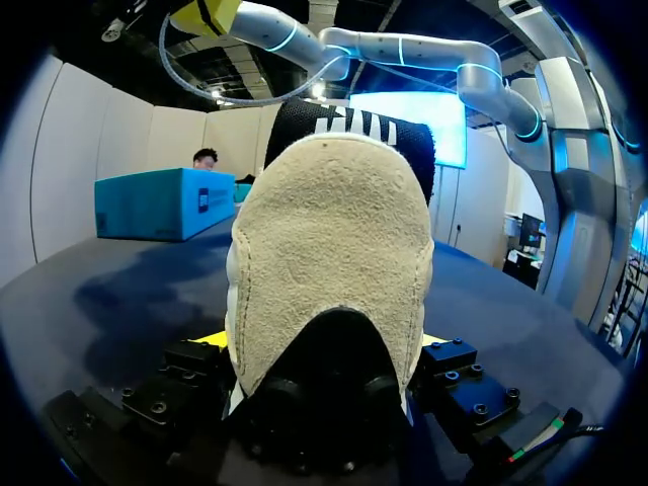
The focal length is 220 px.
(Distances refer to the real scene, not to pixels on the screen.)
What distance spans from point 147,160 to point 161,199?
227.8 centimetres

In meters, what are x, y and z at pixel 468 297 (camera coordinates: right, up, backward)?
(0.192, -0.065, -0.229)

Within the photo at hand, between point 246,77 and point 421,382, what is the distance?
5526 mm

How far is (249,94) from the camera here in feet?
13.711

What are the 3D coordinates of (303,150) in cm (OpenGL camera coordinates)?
(-0.6, 3.2, -6.5)

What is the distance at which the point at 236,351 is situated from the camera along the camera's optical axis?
0.217 feet

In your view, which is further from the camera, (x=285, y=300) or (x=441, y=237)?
(x=441, y=237)

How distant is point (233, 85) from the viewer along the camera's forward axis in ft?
12.387

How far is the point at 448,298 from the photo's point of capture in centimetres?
22.7

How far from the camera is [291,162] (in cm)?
6.5

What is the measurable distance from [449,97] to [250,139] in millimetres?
2174

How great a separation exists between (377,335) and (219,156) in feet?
9.423

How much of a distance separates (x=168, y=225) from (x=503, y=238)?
128.64 inches

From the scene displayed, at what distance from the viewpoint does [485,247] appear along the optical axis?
2175 millimetres

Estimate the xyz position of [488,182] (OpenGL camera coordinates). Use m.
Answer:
(2.070, 0.810, -1.979)

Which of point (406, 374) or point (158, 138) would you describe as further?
point (158, 138)

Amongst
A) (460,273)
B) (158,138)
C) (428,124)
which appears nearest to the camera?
(460,273)

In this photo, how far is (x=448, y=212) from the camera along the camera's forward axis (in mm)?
2138

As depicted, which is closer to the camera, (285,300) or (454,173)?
(285,300)

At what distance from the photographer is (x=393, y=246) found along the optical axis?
0.068m

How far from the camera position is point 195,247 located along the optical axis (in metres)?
0.329

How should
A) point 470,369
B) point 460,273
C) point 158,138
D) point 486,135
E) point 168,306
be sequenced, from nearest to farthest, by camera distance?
1. point 470,369
2. point 168,306
3. point 460,273
4. point 158,138
5. point 486,135

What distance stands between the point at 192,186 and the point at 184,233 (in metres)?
0.096
